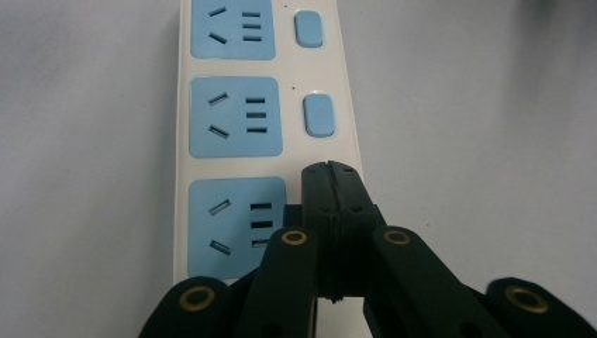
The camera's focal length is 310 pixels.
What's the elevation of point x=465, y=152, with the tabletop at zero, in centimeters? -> 0.0 cm
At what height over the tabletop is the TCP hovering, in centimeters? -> 3.1 cm
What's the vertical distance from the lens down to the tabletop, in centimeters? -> 13.7 cm
